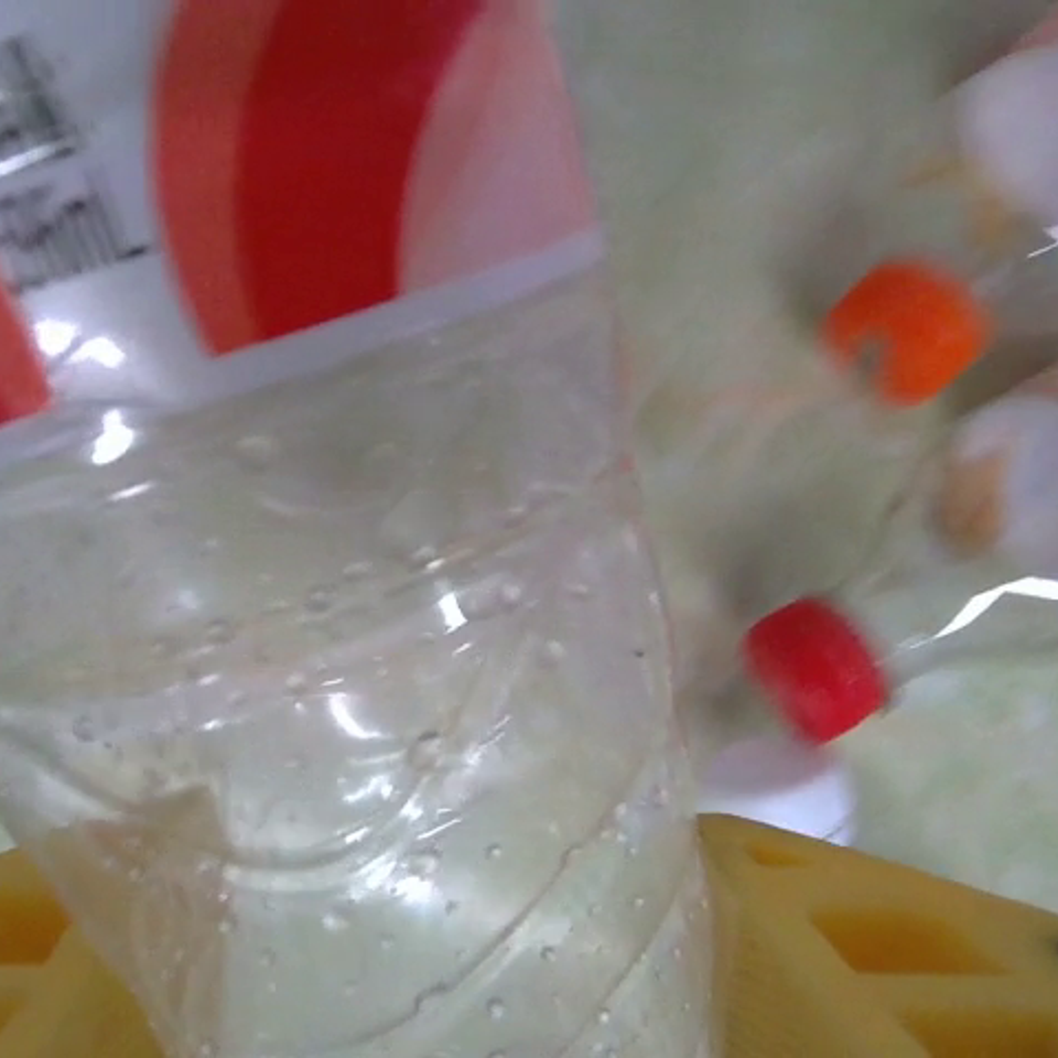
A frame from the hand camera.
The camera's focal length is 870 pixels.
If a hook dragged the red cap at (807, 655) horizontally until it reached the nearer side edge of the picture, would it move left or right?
Right.
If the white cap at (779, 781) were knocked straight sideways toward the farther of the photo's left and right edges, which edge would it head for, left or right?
Left.
